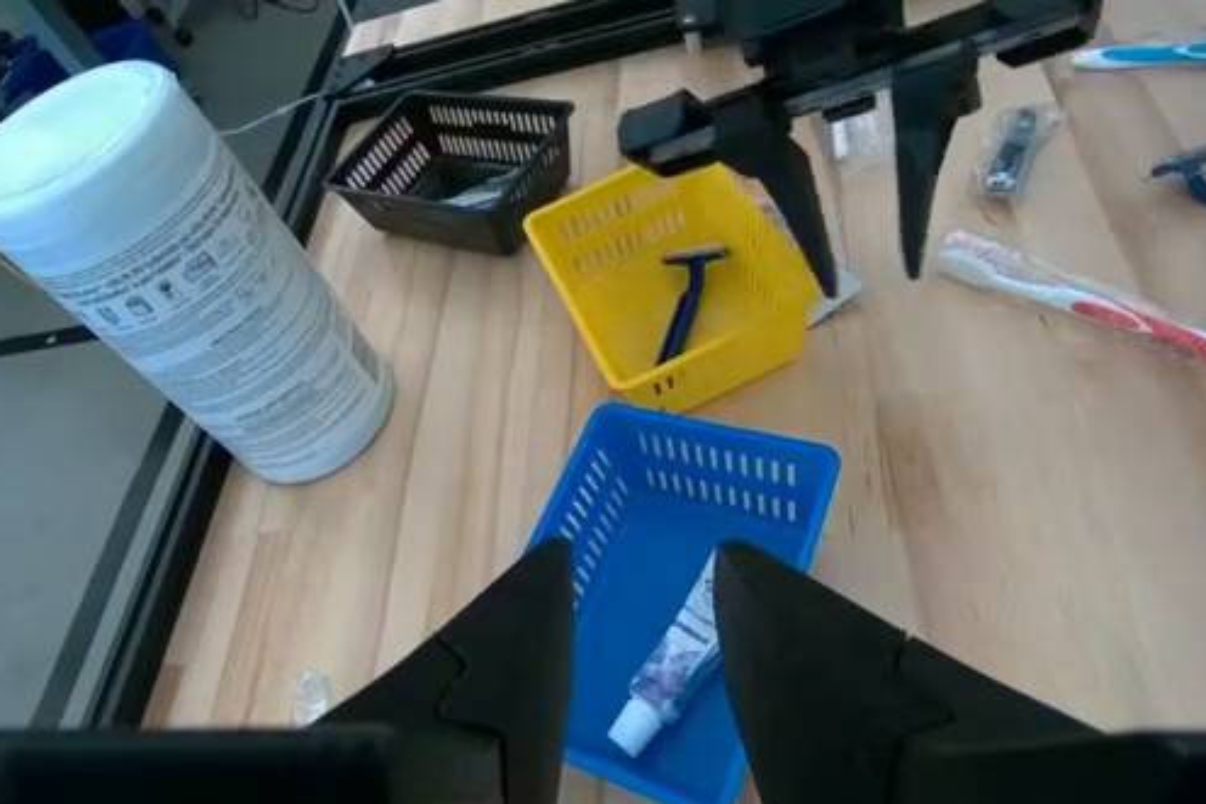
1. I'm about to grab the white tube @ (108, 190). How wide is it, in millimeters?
around 99 millimeters
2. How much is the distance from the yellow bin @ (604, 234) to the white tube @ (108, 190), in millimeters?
around 264 millimeters
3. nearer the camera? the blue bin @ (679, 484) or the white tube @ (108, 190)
the white tube
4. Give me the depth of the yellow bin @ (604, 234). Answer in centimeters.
around 47.7 centimeters
